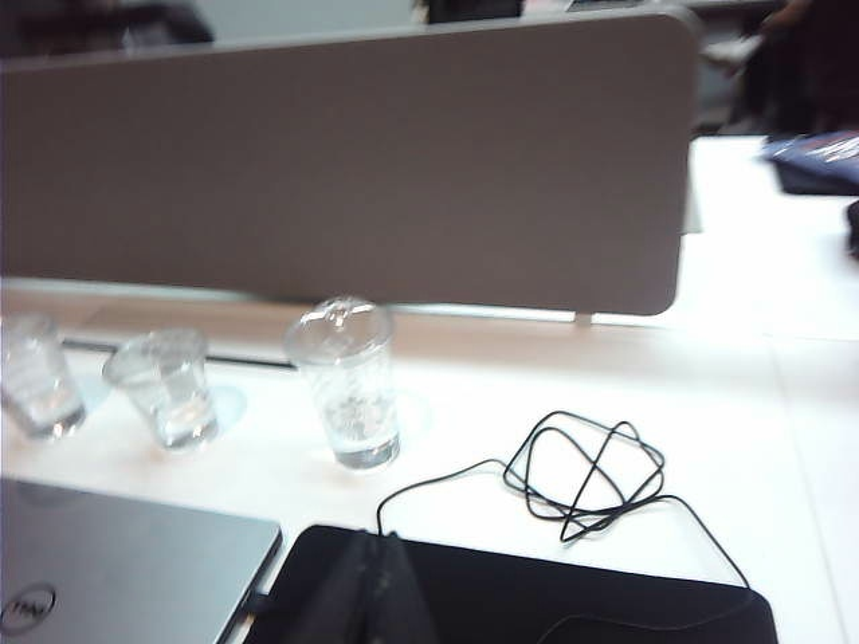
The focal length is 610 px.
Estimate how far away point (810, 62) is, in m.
2.367
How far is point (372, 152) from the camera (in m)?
0.669
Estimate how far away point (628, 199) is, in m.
0.621
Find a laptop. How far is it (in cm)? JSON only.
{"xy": [102, 569], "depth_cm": 49.3}
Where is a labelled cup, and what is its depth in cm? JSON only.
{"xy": [43, 399], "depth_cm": 64.0}
